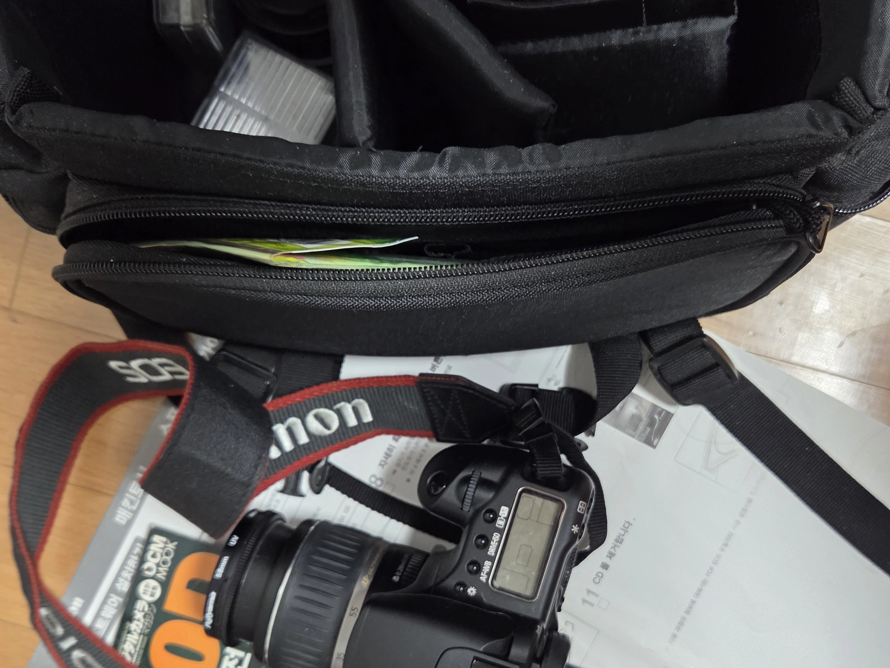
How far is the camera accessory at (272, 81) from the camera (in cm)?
37.0
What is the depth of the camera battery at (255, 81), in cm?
37.0
